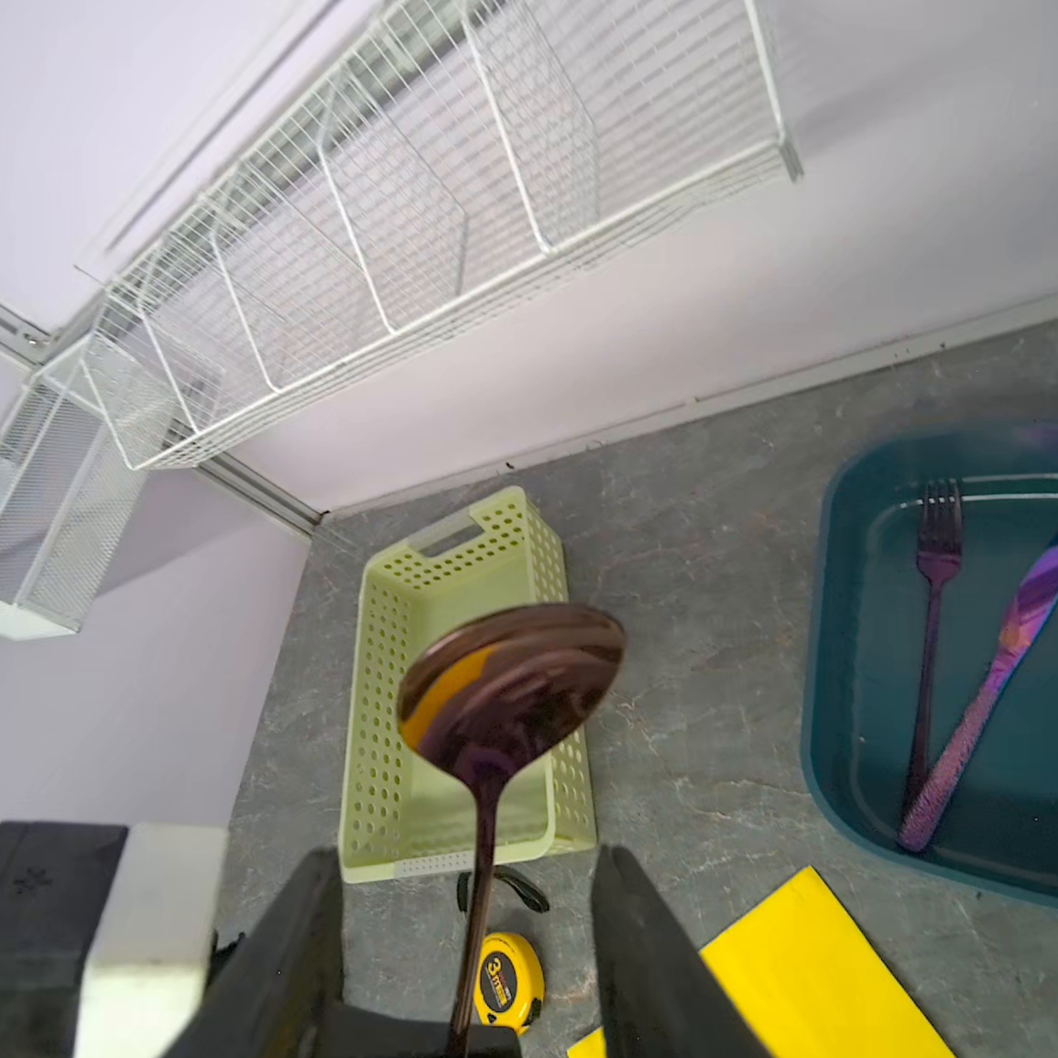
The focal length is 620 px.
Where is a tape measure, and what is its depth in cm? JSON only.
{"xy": [513, 987], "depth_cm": 43.9}
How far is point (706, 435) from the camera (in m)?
0.573
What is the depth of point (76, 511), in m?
0.579
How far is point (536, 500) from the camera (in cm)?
67.2
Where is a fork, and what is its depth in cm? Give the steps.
Position in the image: (941, 520)
Endpoints: (919, 793), (945, 481)
Span in pixels = √((945 - 919)² + (793 - 481)²) = 313 px
Actual span ≈ 19.1 cm
Depth = focal length × actual span / span in pixels = 620 × 19.1 / 313 = 37.8 cm
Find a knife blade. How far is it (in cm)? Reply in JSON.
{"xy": [1051, 574], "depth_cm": 37.1}
